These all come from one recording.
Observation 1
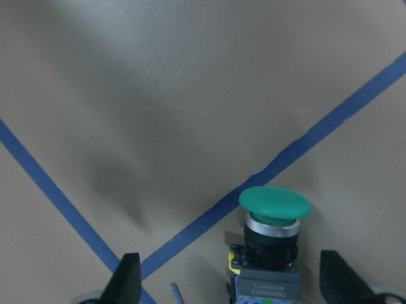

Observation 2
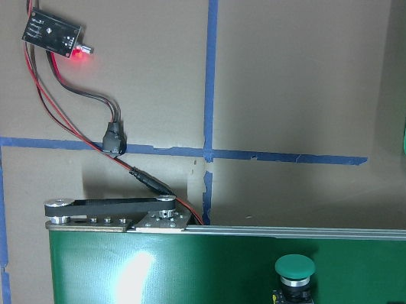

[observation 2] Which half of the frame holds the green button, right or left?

Right.

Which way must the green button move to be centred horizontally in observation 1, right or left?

Left.

